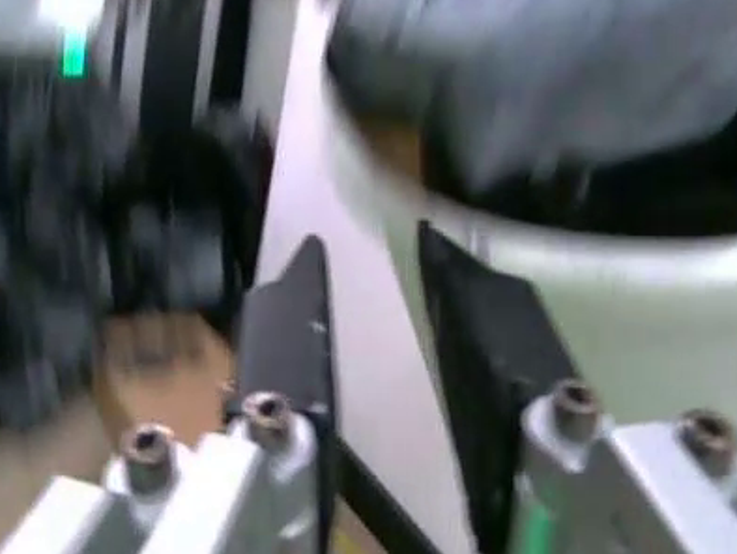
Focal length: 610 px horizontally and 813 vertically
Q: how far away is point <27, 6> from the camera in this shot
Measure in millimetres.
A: Roughly 247 millimetres from the viewpoint.
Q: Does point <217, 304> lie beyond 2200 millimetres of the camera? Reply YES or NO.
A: NO
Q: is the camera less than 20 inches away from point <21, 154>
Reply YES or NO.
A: NO
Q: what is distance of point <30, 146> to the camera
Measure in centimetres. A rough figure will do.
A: Somewhere near 77 centimetres.
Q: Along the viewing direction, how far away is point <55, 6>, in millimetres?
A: About 252 millimetres.
